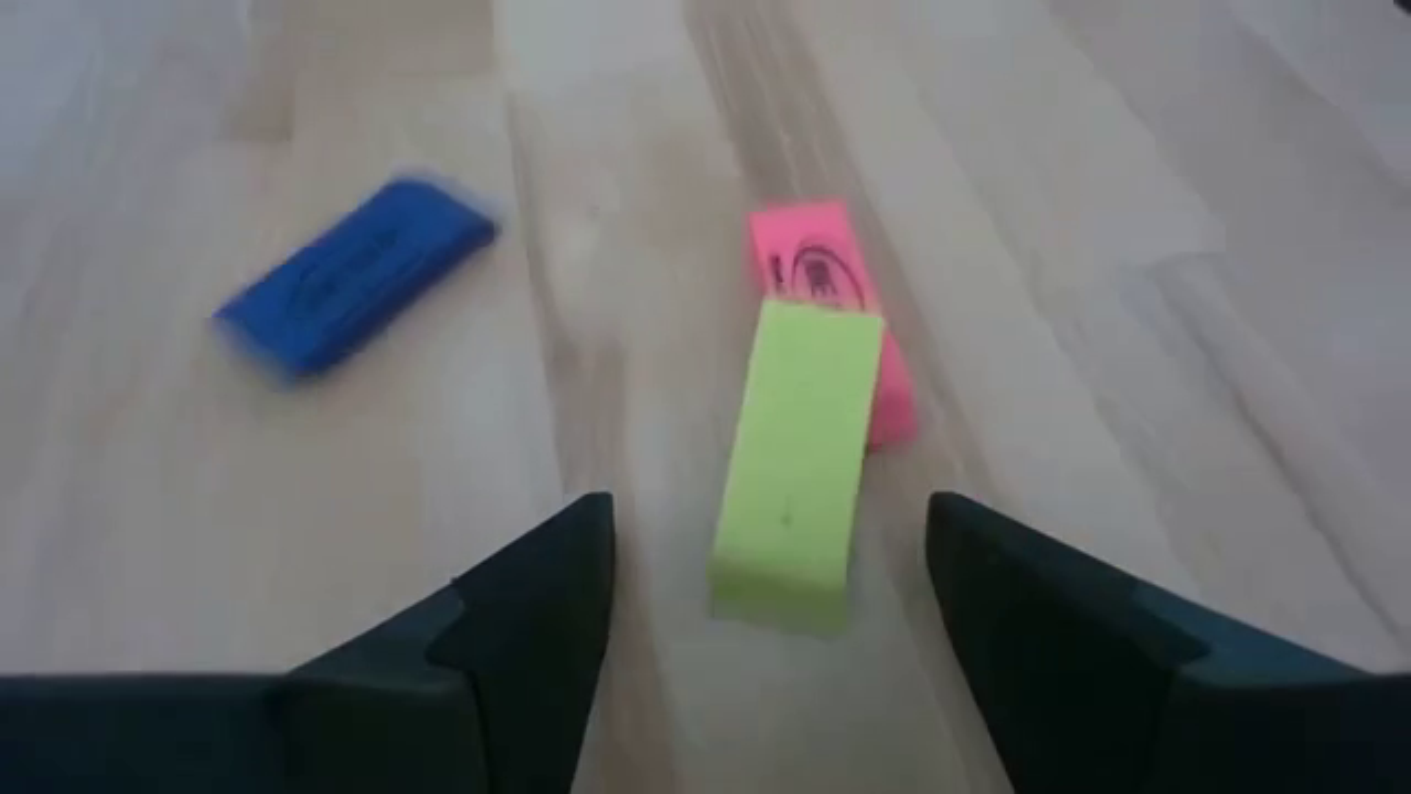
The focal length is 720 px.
1. Were the wrist camera rolled upside down about its lens axis, would the pink eraser at (810, 267) show up to the left or right of the small blue eraser at (305, 316)?
left
2. If the image were spun half a turn in its own plane, would the small green eraser at (781, 554) lie to the right or left of the small blue eraser at (305, 316)?
left
